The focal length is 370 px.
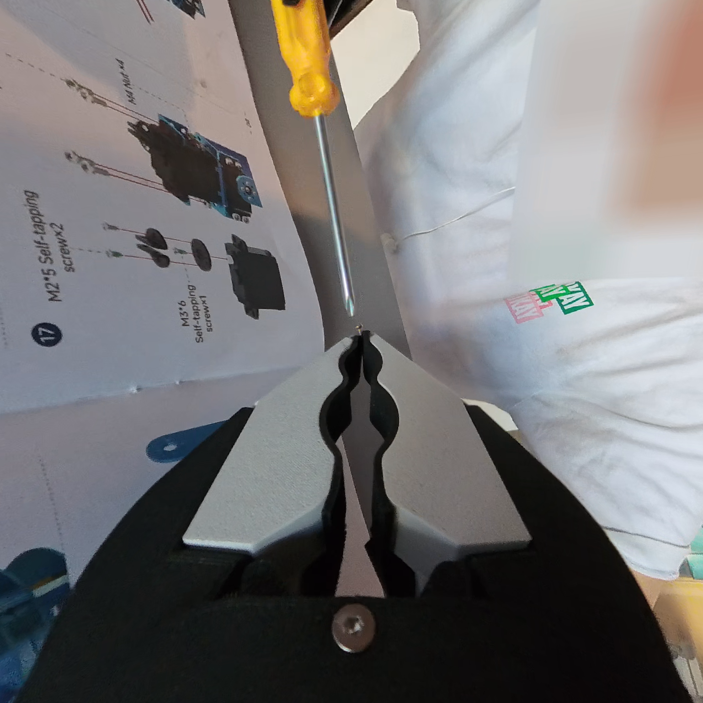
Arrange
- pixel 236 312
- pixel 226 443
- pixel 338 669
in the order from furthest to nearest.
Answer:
pixel 236 312 > pixel 226 443 > pixel 338 669

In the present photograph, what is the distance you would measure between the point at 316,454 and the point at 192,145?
0.116 meters

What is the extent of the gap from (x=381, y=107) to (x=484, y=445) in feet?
1.095

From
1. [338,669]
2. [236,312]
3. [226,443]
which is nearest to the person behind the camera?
[338,669]

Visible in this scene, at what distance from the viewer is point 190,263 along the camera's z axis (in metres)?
0.117

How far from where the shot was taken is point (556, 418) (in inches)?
11.13

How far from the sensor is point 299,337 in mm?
148

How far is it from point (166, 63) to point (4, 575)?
0.505 feet

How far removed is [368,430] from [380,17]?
2.691m

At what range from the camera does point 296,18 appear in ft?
0.423

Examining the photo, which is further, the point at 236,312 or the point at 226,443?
the point at 236,312

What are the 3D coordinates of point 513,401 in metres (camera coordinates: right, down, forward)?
(0.144, 0.046, 0.318)

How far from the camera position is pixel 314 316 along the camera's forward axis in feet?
0.520

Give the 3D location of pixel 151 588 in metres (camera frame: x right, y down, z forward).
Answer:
(-0.032, 0.038, 0.058)

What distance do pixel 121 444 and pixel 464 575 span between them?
78mm

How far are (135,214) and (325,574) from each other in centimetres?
12.1

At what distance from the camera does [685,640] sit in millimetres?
2648

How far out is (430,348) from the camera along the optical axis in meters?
0.338

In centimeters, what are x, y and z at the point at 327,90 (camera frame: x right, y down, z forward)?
(-0.8, -8.9, 13.3)

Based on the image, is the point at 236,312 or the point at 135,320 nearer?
the point at 135,320

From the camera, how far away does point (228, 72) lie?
0.527 ft

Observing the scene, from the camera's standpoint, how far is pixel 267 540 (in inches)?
2.51
